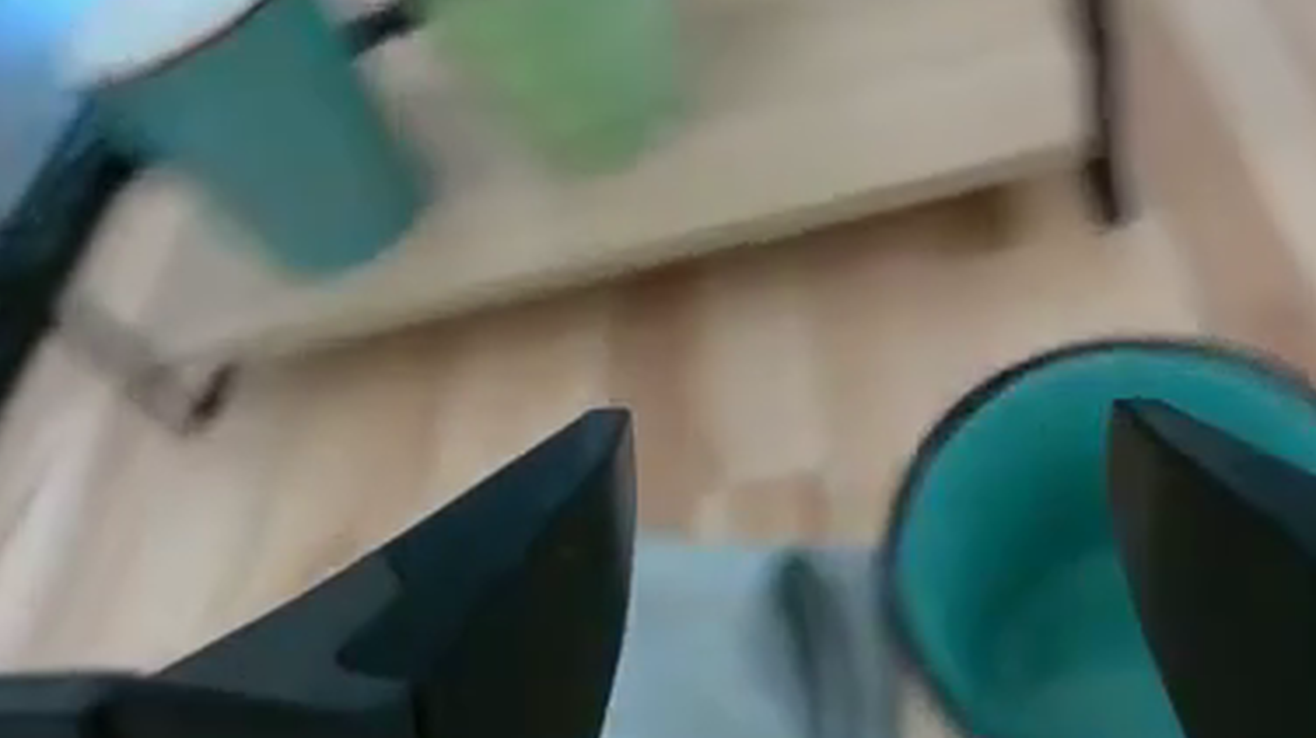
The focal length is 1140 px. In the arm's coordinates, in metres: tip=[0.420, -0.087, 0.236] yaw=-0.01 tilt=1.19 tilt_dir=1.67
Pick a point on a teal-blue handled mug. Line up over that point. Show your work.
Teal-blue handled mug: pixel (1016, 631)
Spot straight below the gripper: below the image
Offset right in the image ≈ 0.006 m
Offset up in the image ≈ 0.097 m
Image right, in the arm's axes = (cos(yaw), sin(yaw)) = (cos(-0.01), sin(-0.01)) = (1.000, -0.010)
Image up, in the arm's axes = (-sin(yaw), cos(yaw)) = (0.010, 1.000)
Move = offset right × image right + offset up × image up = 0.006 × (1.000, -0.010) + 0.097 × (0.010, 1.000) = (0.007, 0.097) m
Goal = tip + move = (0.420, -0.087) + (0.007, 0.097) = (0.427, 0.010) m
Length of the move = √(0.007² + 0.097²) = 0.097 m
Lined up to begin with (within 0.02 m)? 0.097 ≥ 0.02, so no
